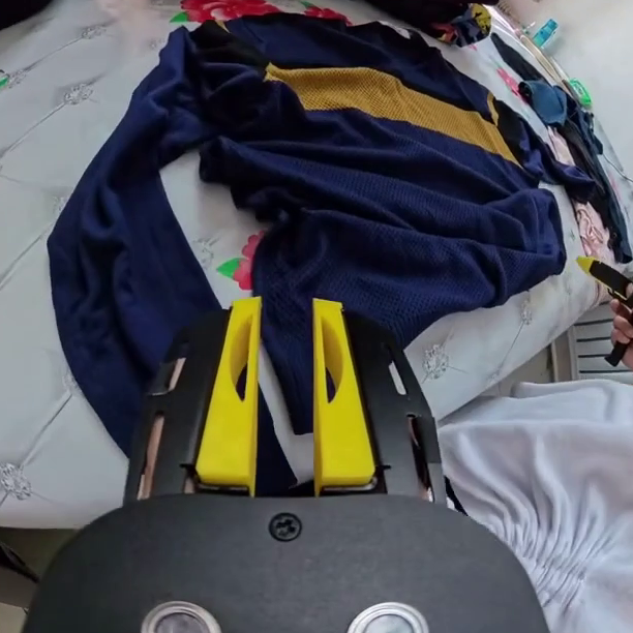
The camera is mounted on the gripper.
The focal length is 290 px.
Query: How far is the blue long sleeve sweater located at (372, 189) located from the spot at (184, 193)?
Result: It comes to 18.6 cm.
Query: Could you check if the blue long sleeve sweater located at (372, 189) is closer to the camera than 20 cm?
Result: No
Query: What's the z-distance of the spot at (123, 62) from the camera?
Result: It's 20.9 cm away.
